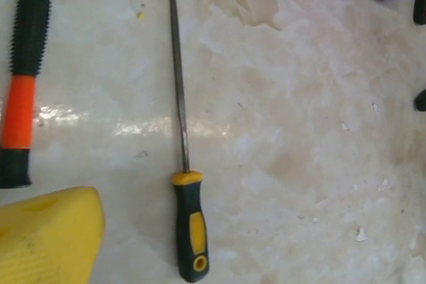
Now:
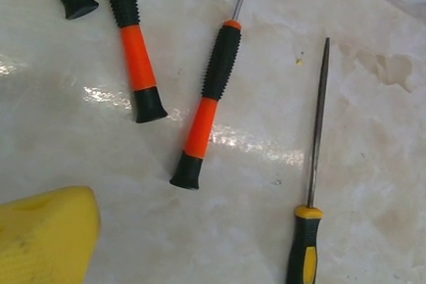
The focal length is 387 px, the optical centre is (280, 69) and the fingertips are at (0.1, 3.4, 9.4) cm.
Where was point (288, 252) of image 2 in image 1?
[173, 225]
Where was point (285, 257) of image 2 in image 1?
[170, 230]
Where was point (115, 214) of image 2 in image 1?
out of view
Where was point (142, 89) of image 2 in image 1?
out of view
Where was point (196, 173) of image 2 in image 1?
[23, 167]
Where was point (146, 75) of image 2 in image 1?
out of view
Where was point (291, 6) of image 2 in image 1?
out of view
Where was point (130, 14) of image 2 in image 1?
out of view
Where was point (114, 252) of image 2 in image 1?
out of view
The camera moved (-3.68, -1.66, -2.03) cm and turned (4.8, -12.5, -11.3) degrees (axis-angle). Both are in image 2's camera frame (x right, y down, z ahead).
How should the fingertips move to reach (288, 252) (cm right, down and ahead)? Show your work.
Same point in image 1: (173, 225)
Lens distortion: small
With the camera's turn undone = (173, 225) rotated by (-4.8, 12.5, 11.3) degrees = (226, 240)
Shift in x = 226 - 288 = -62 px
Pixels from centre = 226 - 280 = -54 px
Depth = (focal length * move right - pixels from centre * move ahead) / shift = (387 * (-3.68) - (-54) * (-2.03)) / (-62) = (-1424.16 - 109.62) / (-62) = -1533.78 / (-62) = 24.7 cm
Right of the camera = (x - centre x) * depth / focal length = (288 - 280) * 24.7 / 387 = 0.5 cm
Down from the camera = (y - centre y) * depth / focal length = (252 - 69) * 24.7 / 387 = 11.7 cm
Offset = (right, down, depth) - fingertips = (0.5, 11.7, 24.7) - (0.1, 3.4, 9.4) = (0.4, 8.3, 15.3) cm
Would the fingertips close on that exact spot? no
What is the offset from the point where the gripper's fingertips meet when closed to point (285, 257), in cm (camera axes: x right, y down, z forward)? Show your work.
Same point in image 1: (170, 230)
Lens distortion: small
With the camera's turn undone = (170, 230) rotated by (-4.8, 12.5, 11.3) degrees = (223, 244)
Shift in x = 223 - 285 = -62 px
Pixels from centre = 223 - 280 = -57 px
Depth = (focal length * move right - pixels from centre * move ahead) / shift = (387 * (-3.68) - (-57) * (-2.03)) / (-62) = (-1424.16 - 115.71) / (-62) = -1539.87 / (-62) = 24.8 cm
Right of the camera = (x - centre x) * depth / focal length = (285 - 280) * 24.8 / 387 = 0.3 cm
Down from the camera = (y - centre y) * depth / focal length = (257 - 69) * 24.8 / 387 = 12.0 cm
Offset = (right, down, depth) - fingertips = (0.3, 12.0, 24.8) - (0.1, 3.4, 9.4) = (0.2, 8.6, 15.4) cm
Would the fingertips close on that exact spot? no
